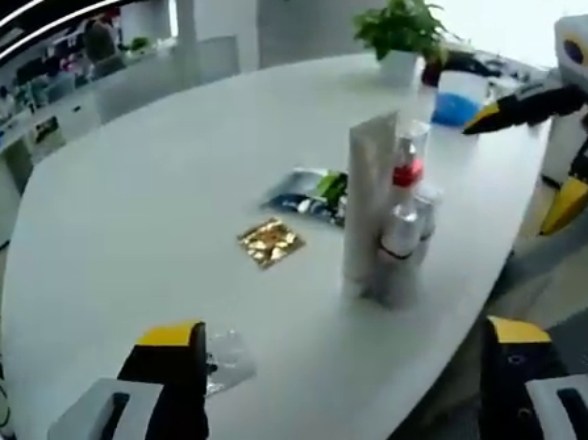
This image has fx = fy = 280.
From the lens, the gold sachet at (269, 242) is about 33.9 cm away.
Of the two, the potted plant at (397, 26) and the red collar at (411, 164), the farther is the potted plant.
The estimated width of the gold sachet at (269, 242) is 6.3 cm.
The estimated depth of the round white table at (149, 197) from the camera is 40.3 cm.
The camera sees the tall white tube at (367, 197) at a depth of 19.4 cm.
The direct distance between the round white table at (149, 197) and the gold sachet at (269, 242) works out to 25.3 cm.
